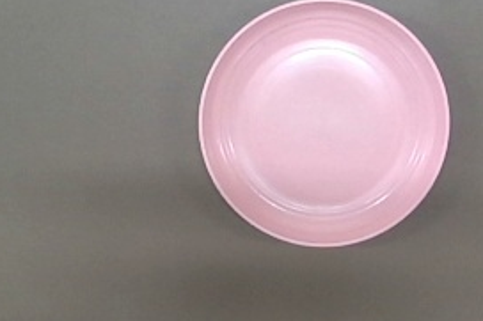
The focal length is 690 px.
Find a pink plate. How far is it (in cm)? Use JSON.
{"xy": [325, 119], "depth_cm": 56.3}
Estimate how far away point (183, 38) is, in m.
0.559
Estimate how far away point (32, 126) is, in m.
0.570
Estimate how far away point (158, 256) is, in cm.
58.6
